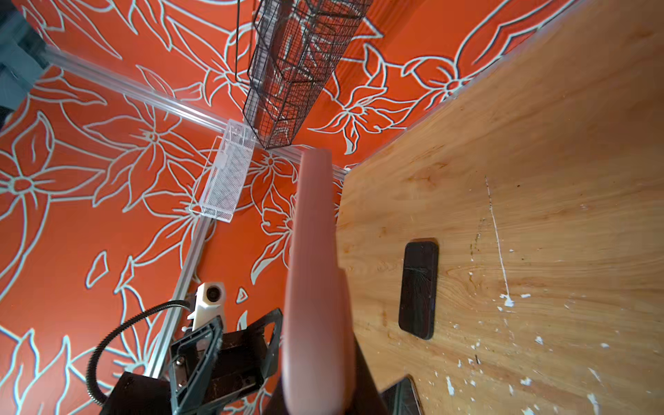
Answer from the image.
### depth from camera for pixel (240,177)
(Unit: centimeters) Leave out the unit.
70.2

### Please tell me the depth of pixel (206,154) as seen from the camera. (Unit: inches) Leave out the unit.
30.3

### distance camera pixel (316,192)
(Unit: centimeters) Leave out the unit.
6.9

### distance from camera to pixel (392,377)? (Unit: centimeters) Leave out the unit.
6.5

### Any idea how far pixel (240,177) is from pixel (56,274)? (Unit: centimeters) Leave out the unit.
48.6

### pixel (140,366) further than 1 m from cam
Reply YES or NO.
NO

